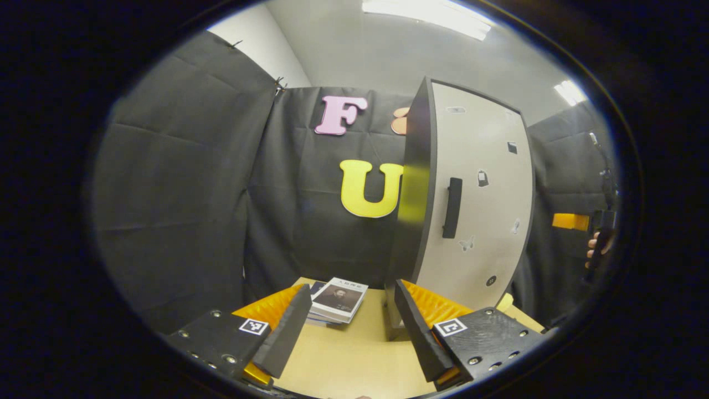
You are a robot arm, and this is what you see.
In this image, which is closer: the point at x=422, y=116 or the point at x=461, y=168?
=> The point at x=461, y=168 is in front.
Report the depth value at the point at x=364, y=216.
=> The camera is 85.1 cm from the point at x=364, y=216.
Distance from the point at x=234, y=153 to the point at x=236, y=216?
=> About 36.0 cm, straight-line.
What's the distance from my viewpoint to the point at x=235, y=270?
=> 69.0 cm from the camera.
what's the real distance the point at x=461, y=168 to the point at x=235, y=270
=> Around 103.7 cm.
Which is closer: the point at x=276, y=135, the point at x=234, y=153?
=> The point at x=234, y=153, by the look of it.
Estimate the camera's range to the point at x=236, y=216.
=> Maybe 74.3 cm.
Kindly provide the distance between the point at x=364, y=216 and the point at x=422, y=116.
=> It's about 57.5 cm.
